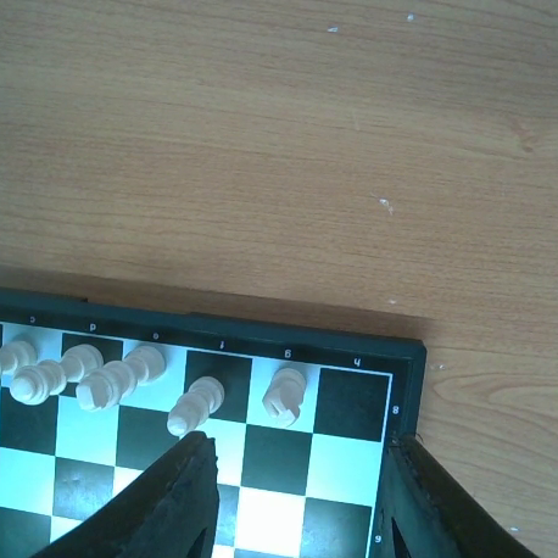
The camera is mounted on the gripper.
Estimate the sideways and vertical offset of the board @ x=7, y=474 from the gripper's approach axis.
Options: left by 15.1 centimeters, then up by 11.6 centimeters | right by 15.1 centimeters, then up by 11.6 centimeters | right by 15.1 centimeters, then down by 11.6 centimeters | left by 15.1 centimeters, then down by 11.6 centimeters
left by 15.1 centimeters, then down by 11.6 centimeters
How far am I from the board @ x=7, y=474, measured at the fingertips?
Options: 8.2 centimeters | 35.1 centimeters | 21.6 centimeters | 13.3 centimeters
21.6 centimeters
